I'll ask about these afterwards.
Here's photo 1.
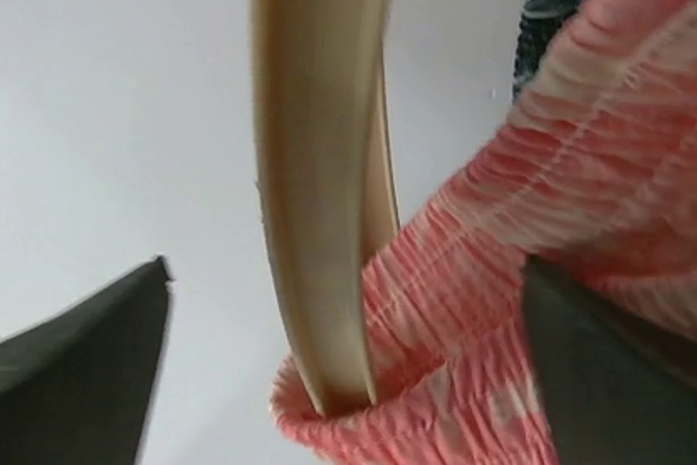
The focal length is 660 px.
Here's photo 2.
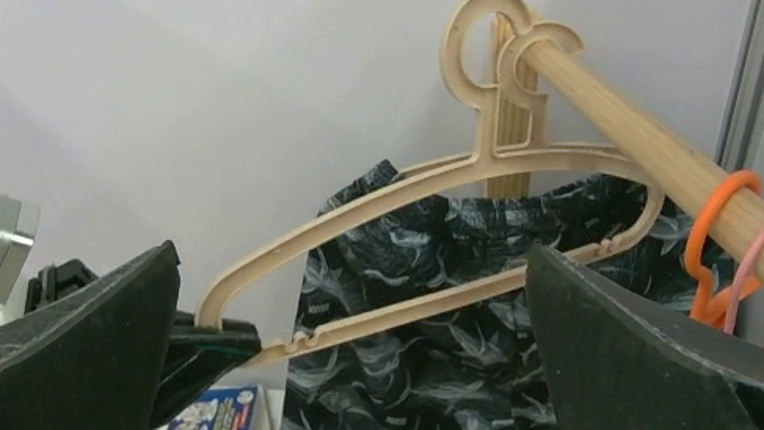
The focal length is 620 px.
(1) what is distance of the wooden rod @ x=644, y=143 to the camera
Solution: 14.2 in
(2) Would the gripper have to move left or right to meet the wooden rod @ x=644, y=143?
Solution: Right
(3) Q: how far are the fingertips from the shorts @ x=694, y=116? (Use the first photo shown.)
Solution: 3.1 in
